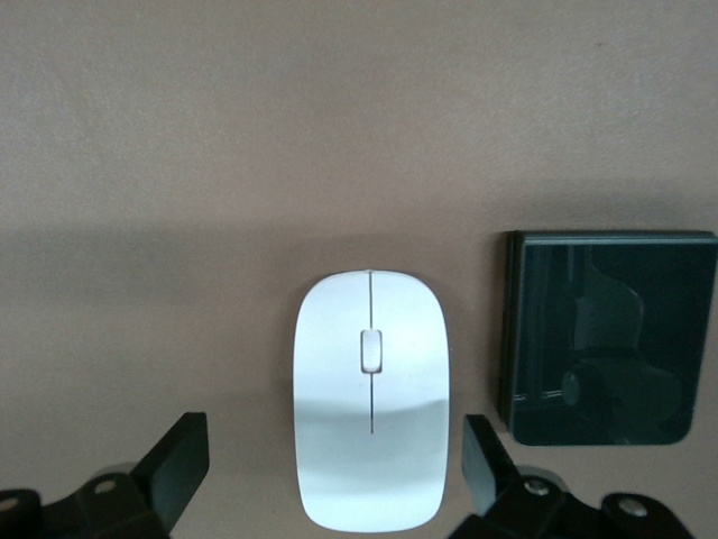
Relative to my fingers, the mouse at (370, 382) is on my right.
